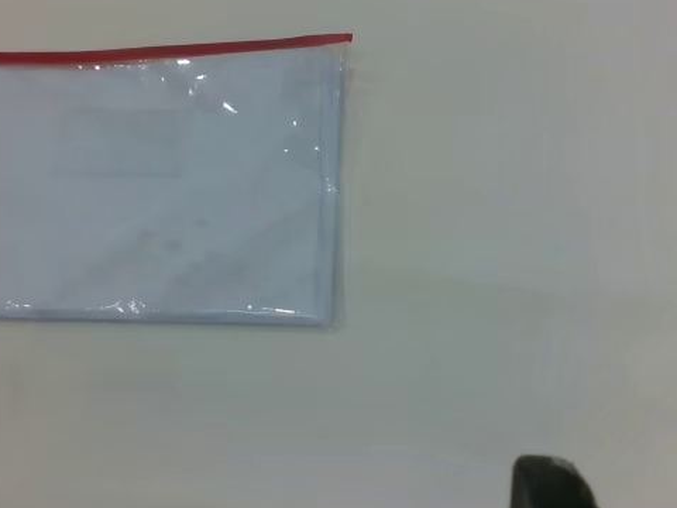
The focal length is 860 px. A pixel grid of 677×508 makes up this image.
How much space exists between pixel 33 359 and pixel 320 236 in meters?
0.181

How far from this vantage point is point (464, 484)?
44.5cm

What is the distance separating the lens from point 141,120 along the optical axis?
57.4 cm

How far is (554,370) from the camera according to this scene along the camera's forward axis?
0.476 m

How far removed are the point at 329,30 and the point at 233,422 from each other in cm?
30.6

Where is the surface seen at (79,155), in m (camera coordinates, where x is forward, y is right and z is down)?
(0.557, -0.168, -0.064)

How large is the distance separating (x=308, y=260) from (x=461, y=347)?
10.4 cm

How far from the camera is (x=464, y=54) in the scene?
2.010 ft

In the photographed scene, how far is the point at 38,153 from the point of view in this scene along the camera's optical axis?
55.7 centimetres

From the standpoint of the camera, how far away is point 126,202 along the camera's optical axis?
53.6 centimetres

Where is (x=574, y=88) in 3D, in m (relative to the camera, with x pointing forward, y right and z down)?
(0.595, 0.160, -0.112)

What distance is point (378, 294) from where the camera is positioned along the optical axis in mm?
502

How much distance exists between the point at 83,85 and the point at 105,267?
154 mm

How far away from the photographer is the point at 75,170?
55.0 cm

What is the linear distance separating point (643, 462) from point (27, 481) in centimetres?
31.9

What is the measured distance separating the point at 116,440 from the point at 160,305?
0.083 metres

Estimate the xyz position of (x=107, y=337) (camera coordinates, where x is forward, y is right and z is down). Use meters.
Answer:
(0.485, -0.131, 0.048)

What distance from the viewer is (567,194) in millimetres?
544
